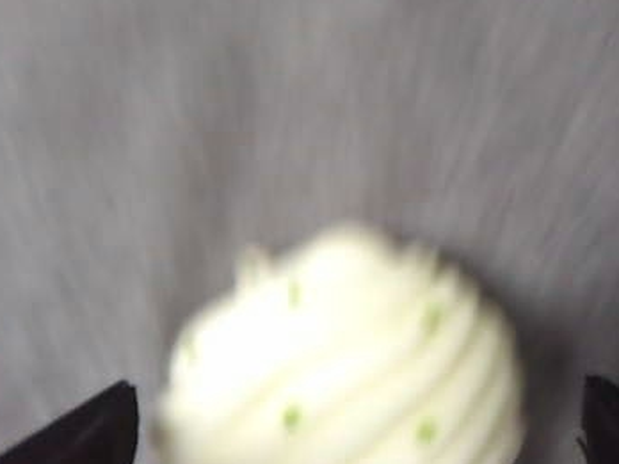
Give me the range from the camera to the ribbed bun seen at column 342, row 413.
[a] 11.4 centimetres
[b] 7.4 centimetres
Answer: a
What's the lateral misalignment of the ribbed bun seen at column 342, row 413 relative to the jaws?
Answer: 0.3 centimetres to the left
